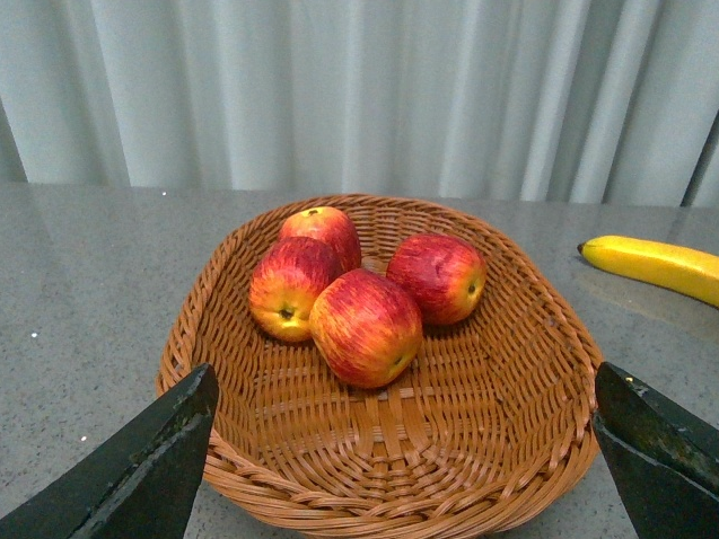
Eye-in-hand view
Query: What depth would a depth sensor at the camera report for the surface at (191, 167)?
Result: 67.6 centimetres
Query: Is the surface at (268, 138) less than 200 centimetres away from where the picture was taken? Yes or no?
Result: yes
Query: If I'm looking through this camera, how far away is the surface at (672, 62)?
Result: 57.4 centimetres
